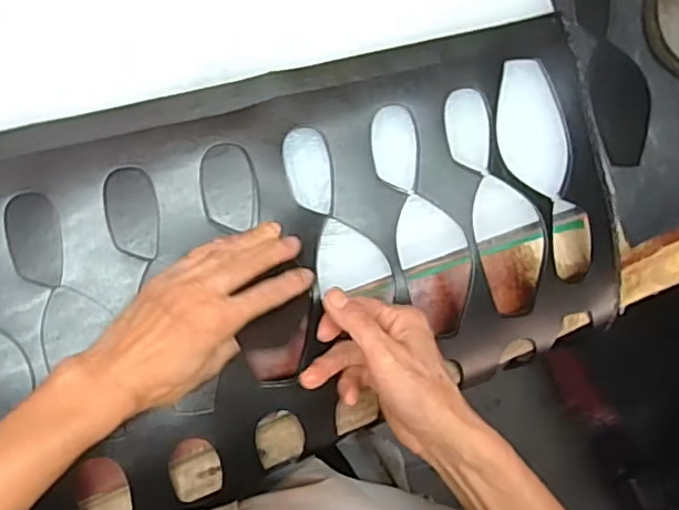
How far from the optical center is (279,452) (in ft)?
1.695

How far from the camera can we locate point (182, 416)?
1.584ft

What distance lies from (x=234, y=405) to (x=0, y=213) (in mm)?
232

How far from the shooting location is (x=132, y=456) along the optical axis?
0.482m

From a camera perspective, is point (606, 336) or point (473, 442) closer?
point (473, 442)

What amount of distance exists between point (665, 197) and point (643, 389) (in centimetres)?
77.4

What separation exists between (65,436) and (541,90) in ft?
1.505

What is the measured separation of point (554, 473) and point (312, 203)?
1342 mm

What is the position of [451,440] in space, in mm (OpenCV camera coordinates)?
(74, 123, 417)

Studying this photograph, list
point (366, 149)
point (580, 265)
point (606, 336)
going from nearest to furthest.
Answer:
point (366, 149) < point (580, 265) < point (606, 336)

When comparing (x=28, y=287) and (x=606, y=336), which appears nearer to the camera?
(x=28, y=287)

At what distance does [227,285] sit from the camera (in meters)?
0.439

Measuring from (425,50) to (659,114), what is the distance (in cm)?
25.5

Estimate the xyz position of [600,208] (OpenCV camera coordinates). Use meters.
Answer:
(0.227, -0.040, 0.558)

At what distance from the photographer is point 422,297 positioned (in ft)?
1.871

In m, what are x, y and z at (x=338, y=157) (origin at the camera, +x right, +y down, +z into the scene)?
(-0.001, -0.079, 0.513)

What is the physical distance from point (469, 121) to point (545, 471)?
1.290 metres

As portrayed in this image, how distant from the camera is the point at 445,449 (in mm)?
422

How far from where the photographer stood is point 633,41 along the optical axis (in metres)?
0.620

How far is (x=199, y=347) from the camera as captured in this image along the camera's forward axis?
42.5 cm

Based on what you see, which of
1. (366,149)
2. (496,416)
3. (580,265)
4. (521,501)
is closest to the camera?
(521,501)

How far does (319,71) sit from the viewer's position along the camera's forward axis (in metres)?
0.515

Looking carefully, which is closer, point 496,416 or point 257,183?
point 257,183
